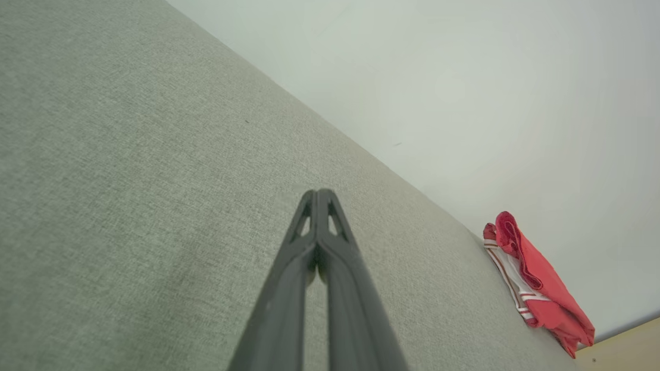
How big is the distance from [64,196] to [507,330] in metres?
0.425

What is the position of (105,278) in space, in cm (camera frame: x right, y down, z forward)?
(-9.7, 4.0, 11.4)

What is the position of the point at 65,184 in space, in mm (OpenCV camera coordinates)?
(-124, -1, 122)

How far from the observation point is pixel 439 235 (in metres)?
0.387

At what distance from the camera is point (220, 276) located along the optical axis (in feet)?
0.480

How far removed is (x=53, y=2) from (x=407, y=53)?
0.500 m

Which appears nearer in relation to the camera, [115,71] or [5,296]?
[5,296]

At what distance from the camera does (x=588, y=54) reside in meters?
0.537

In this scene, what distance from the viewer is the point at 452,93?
0.575 m

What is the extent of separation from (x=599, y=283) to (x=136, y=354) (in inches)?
47.12

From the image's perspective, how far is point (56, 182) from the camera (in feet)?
0.394

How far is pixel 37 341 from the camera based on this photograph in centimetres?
9.0

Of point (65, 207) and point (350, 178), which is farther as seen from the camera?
point (350, 178)

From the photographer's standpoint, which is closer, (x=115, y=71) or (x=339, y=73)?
(x=115, y=71)

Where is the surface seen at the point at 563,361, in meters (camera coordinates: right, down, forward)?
(0.341, 0.256, 0.409)

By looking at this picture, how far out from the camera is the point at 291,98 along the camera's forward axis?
381 millimetres

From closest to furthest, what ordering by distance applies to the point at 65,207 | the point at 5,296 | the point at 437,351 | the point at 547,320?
the point at 5,296
the point at 65,207
the point at 437,351
the point at 547,320

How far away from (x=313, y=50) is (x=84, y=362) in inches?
21.07

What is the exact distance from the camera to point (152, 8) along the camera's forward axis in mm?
286

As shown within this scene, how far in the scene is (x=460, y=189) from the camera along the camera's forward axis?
0.691m

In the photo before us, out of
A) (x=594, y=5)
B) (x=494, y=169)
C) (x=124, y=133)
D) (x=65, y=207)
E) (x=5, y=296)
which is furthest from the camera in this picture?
(x=494, y=169)

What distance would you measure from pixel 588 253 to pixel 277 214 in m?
0.982

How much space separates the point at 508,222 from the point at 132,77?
0.554 metres
